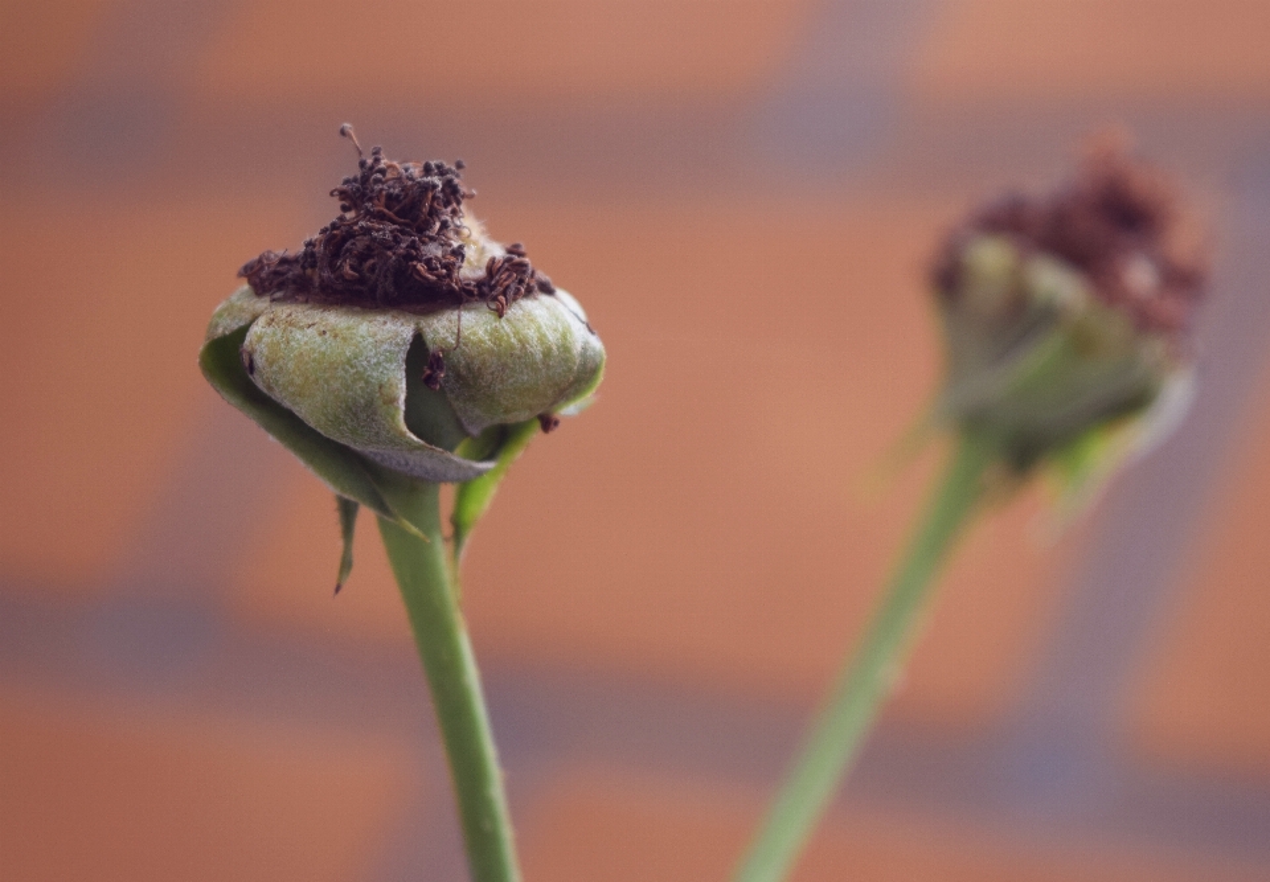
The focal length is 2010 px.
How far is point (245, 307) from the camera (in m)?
0.087
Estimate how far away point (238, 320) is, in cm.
8.7
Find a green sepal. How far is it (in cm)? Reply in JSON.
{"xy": [289, 426], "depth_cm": 8.8}
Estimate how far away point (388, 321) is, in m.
0.084
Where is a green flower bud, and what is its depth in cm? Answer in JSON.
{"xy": [401, 336], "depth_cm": 8.4}
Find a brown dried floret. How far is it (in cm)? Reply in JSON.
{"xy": [394, 246], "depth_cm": 8.4}
